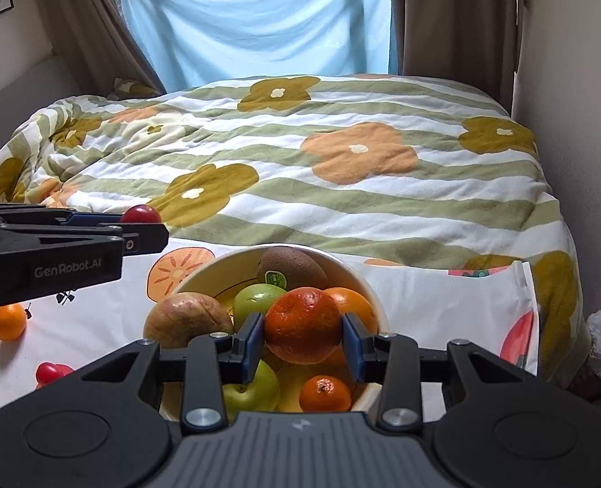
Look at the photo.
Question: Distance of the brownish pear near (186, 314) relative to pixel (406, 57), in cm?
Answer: approx. 132.2 cm

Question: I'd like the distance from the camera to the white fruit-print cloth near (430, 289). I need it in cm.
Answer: approx. 30.2 cm

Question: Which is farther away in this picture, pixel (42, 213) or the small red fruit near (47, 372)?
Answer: the small red fruit near (47, 372)

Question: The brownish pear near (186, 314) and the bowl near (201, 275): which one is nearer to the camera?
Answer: the brownish pear

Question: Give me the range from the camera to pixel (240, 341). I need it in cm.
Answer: approx. 10.7 cm

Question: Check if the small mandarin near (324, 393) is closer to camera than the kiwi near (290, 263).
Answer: yep

